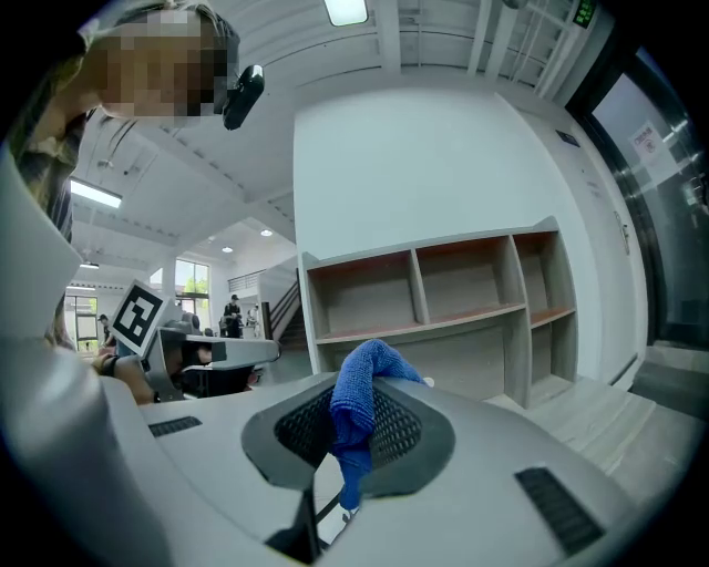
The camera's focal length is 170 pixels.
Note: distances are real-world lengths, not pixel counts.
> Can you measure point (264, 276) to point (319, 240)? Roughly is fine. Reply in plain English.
Roughly 418 cm in a straight line.
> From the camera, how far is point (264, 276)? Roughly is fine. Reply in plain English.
411 cm from the camera.
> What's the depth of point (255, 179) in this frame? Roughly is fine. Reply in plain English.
Point (255, 179) sits about 171 cm away.
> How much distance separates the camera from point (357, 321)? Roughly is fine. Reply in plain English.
The camera is 56 cm from point (357, 321).
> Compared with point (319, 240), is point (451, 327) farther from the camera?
No.
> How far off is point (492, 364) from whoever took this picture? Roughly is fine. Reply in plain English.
Roughly 46 cm from the viewpoint.
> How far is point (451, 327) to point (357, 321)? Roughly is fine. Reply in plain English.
Close to 32 cm.
